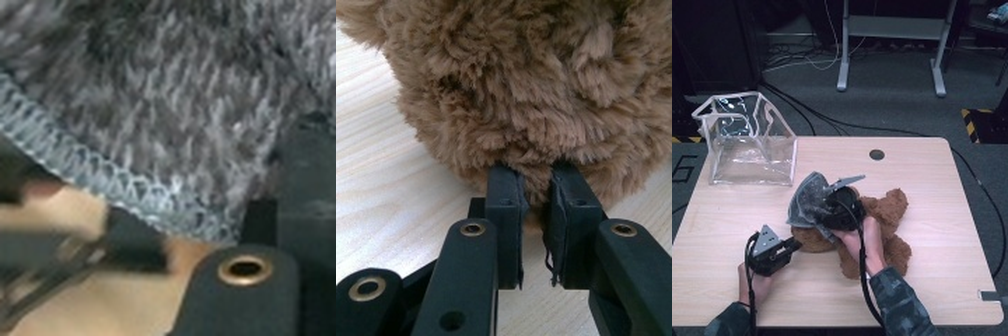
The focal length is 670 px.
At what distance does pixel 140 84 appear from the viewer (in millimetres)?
111

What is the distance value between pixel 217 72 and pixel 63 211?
0.163 m

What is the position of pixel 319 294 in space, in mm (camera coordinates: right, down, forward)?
(17, 14, 75)

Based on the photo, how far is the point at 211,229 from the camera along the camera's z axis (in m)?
0.108

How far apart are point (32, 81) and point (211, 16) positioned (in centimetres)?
2.8

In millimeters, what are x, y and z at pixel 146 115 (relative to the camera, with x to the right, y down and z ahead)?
(-3, -9, 111)

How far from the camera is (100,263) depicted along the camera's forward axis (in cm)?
20.1

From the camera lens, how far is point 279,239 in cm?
7.6

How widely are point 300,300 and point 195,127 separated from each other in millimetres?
48

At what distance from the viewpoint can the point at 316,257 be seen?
0.245 feet

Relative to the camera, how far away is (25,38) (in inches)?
3.91

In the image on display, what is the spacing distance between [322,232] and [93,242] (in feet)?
0.433

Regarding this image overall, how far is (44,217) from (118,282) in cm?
3.7

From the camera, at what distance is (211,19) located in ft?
0.352

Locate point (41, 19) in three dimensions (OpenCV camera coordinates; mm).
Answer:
(-17, -21, 99)

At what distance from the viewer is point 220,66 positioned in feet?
0.354

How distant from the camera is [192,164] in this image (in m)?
0.109
